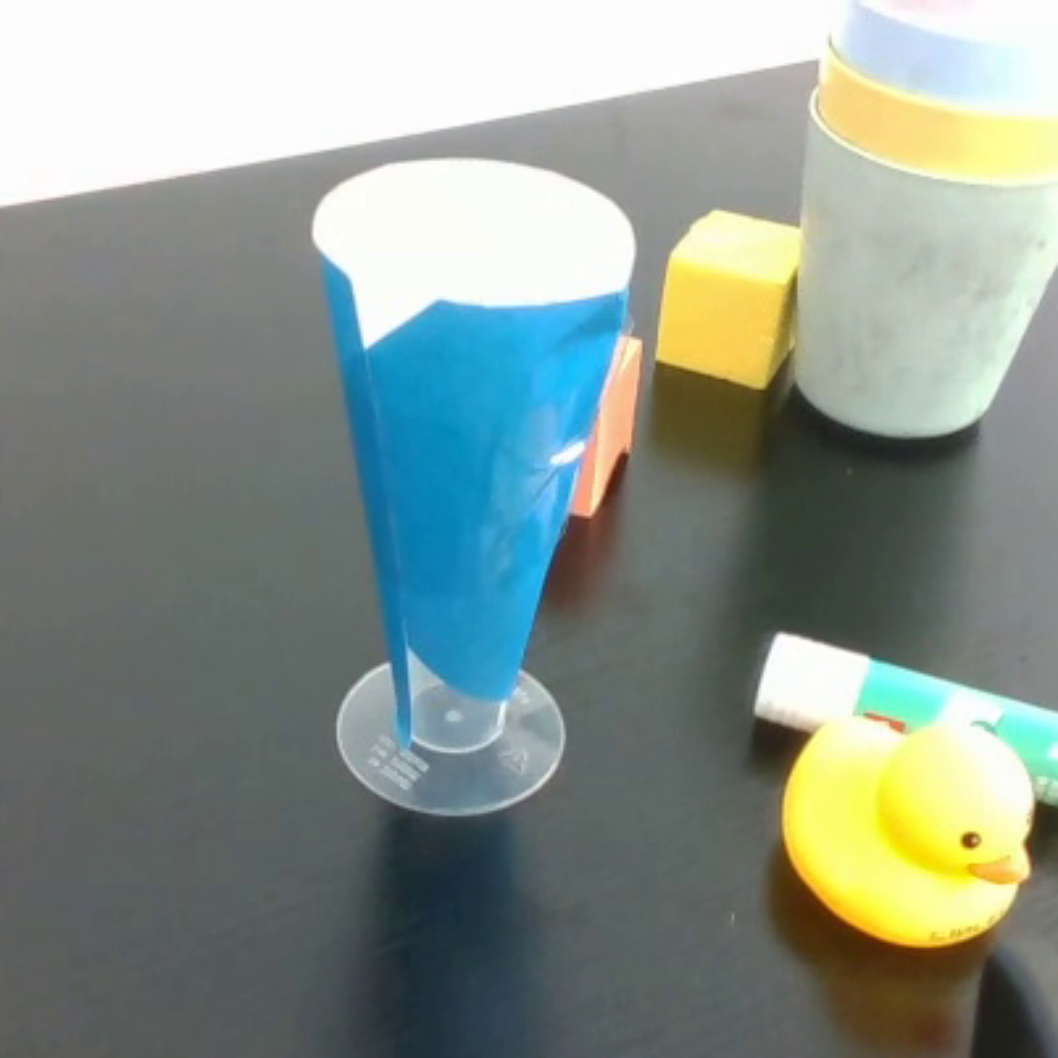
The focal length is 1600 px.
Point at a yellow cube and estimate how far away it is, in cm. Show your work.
Position in the image: (727, 314)
Opposite edges: (717, 376), (744, 215)
Size in the image = √((744 - 717)² + (376 - 215)²) = 163 px
Actual size ≈ 4.9 cm
Depth = focal length × actual size / size in the image = 1600 × 4.9 / 163 = 48.1 cm
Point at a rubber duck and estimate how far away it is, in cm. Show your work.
Position in the image: (906, 827)
Opposite edges: (784, 823), (1026, 842)
Size in the image = √((1026 - 784)² + (842 - 823)²) = 243 px
Actual size ≈ 4.9 cm
Depth = focal length × actual size / size in the image = 1600 × 4.9 / 243 = 32.3 cm
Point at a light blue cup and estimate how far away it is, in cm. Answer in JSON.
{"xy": [475, 275], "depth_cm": 27.2}
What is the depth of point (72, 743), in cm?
36.5
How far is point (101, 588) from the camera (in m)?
0.411
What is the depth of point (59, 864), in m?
0.337
